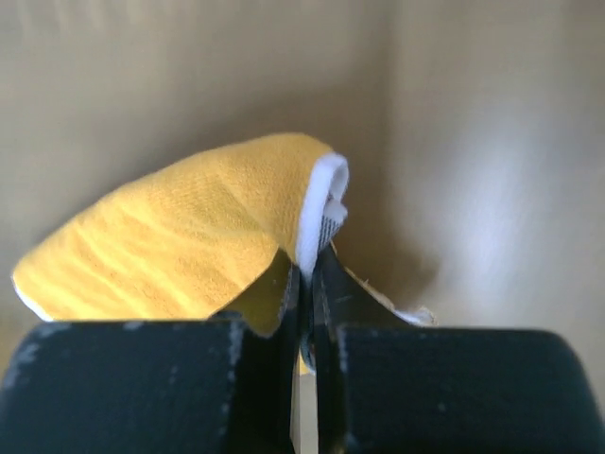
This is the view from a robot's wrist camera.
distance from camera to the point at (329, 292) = 0.100 m.
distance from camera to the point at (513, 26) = 0.152 m.
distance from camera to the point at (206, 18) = 0.182 m.
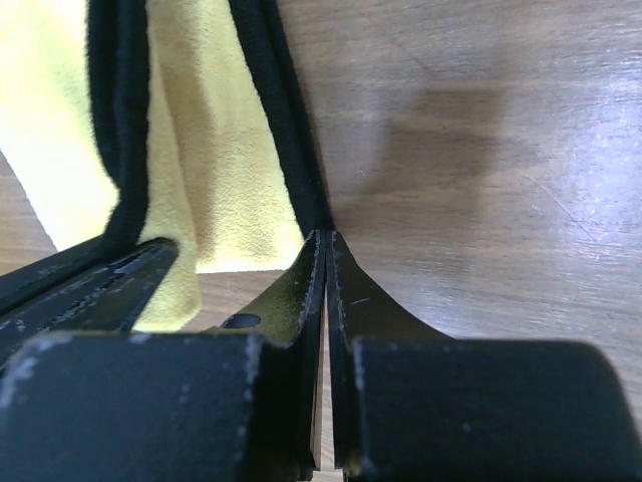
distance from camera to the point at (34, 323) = 0.102 m.
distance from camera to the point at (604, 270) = 0.128 m.
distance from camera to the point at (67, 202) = 0.198 m.
